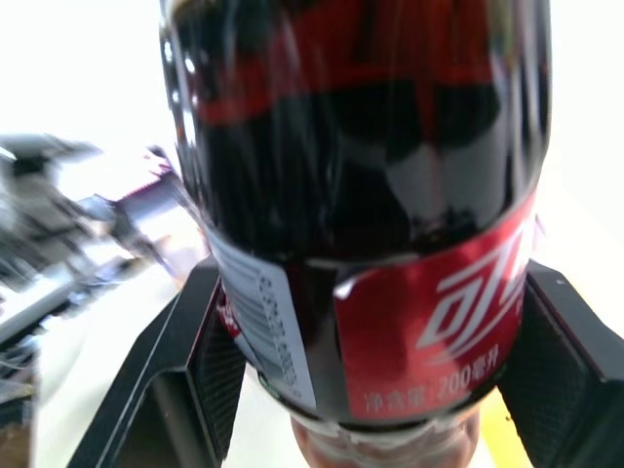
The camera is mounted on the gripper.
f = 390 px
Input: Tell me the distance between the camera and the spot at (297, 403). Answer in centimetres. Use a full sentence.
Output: The range from the camera to the spot at (297, 403) is 6.2 centimetres.
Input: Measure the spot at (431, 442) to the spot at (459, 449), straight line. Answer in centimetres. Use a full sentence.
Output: The distance separating the spot at (431, 442) and the spot at (459, 449) is roughly 1.1 centimetres.
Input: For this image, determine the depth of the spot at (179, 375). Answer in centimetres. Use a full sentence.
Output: The spot at (179, 375) sits 5.7 centimetres from the camera.
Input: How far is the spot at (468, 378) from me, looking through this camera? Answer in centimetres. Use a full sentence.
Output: The depth of the spot at (468, 378) is 6.0 centimetres.
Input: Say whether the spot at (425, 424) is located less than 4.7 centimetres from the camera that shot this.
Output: No.
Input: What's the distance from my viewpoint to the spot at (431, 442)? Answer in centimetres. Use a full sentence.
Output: The spot at (431, 442) lies at roughly 7.0 centimetres from the camera.
